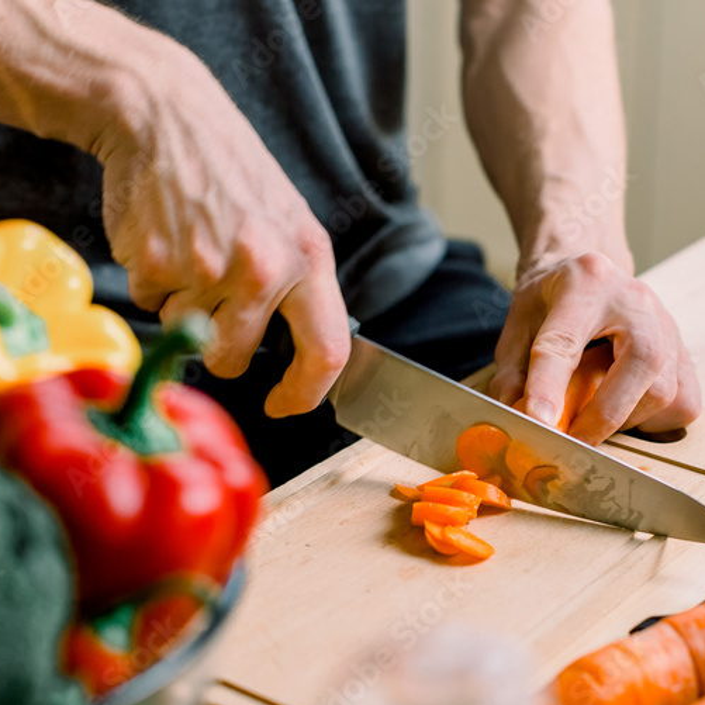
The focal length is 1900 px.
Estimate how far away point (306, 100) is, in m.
1.162
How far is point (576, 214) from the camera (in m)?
1.157
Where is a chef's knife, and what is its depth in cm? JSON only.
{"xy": [456, 407], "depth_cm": 87.3}
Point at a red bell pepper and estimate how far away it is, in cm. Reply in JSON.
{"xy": [132, 472], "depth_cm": 60.7}
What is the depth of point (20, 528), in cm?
54.5
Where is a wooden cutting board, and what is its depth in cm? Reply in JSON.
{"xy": [405, 588], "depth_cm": 81.0}
